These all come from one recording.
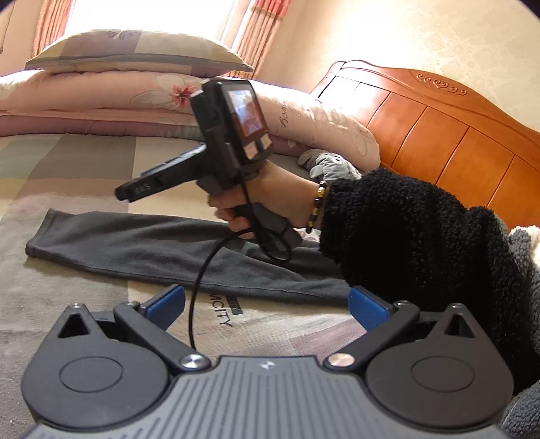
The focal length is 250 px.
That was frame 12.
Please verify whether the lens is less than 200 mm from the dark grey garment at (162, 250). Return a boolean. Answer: False
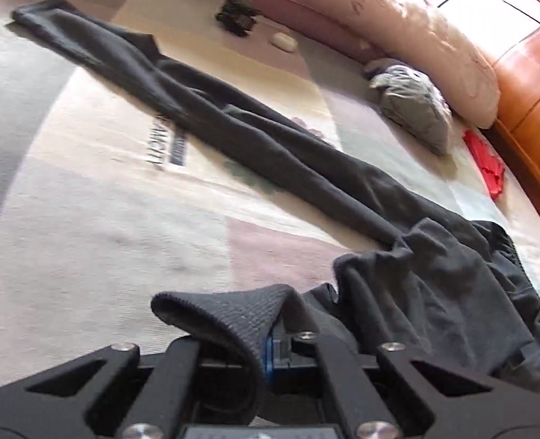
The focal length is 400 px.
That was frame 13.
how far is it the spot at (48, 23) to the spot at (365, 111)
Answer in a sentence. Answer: Measured point to point, the spot at (48, 23) and the spot at (365, 111) are 522 mm apart.
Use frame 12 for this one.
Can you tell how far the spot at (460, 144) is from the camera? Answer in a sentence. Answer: Relative to the camera, the spot at (460, 144) sits at a depth of 822 mm.
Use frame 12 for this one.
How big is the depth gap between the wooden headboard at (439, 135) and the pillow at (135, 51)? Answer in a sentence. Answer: The wooden headboard at (439, 135) sits deeper in the scene than the pillow at (135, 51), by 398 mm.
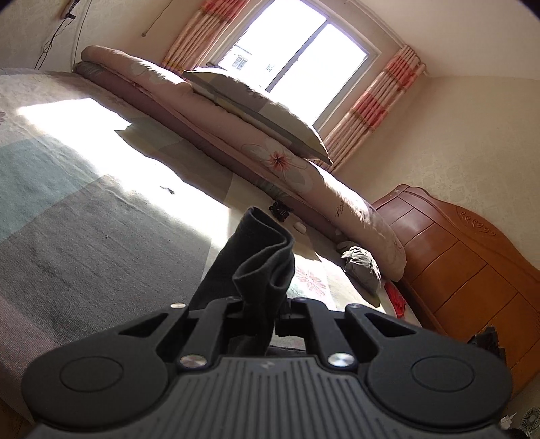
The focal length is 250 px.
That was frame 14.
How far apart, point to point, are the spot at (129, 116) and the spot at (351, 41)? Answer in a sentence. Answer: The distance separating the spot at (129, 116) and the spot at (351, 41) is roughly 2726 mm.
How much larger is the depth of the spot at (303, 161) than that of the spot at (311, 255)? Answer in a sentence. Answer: The front-to-back separation from the spot at (311, 255) back to the spot at (303, 161) is 231 mm.
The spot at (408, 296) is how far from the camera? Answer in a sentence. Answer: Seen from the camera, the spot at (408, 296) lies at a depth of 1169 mm.
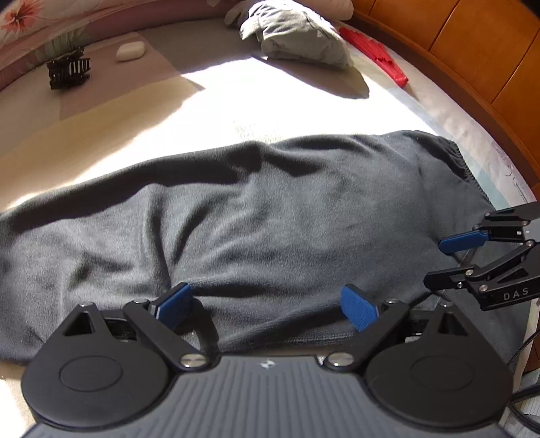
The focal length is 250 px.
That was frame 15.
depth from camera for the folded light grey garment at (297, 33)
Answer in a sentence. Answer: In this image, the depth of the folded light grey garment at (297, 33) is roughly 294 mm.
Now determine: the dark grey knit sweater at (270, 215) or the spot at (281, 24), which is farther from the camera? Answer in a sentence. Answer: Between the dark grey knit sweater at (270, 215) and the spot at (281, 24), the one lying at greater depth is the spot at (281, 24).
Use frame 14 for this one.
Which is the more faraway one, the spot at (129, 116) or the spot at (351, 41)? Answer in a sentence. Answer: Between the spot at (129, 116) and the spot at (351, 41), the more distant from the lens is the spot at (351, 41).
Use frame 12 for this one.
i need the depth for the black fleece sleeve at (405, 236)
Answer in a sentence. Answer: The z-distance from the camera to the black fleece sleeve at (405, 236) is 194 mm.
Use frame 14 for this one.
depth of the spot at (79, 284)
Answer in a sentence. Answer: Looking through the camera, the spot at (79, 284) is about 206 mm away.
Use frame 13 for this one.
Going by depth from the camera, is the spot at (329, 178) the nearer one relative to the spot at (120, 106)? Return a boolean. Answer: False
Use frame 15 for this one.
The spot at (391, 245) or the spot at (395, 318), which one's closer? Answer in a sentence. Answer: Measured from the camera, the closer of the spot at (395, 318) and the spot at (391, 245) is the spot at (395, 318).
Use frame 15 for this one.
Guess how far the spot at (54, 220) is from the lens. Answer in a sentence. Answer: The camera sees the spot at (54, 220) at a depth of 154 mm.
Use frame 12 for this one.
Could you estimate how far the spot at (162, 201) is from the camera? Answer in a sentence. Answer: The camera sees the spot at (162, 201) at a depth of 412 mm.
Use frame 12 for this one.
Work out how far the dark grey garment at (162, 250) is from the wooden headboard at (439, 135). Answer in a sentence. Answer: The dark grey garment at (162, 250) and the wooden headboard at (439, 135) are 1198 mm apart.
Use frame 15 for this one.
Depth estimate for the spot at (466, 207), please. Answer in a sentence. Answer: Judging by eye, the spot at (466, 207) is 270 mm from the camera.
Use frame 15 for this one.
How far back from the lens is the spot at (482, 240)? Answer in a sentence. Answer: The camera sees the spot at (482, 240) at a depth of 183 mm.
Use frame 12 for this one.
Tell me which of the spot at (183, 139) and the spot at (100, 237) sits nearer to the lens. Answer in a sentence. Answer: The spot at (183, 139) and the spot at (100, 237) differ in depth, and the closer of them is the spot at (100, 237).
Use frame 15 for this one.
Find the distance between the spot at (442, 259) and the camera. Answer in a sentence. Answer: Measured from the camera, the spot at (442, 259) is 216 mm away.
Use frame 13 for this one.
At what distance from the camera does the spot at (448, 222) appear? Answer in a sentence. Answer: Along the camera's viewing axis, the spot at (448, 222) is 488 mm out.
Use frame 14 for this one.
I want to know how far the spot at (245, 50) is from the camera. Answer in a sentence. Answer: Seen from the camera, the spot at (245, 50) lies at a depth of 2234 mm.
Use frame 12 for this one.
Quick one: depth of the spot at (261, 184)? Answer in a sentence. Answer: From the lens, the spot at (261, 184) is about 230 mm away.
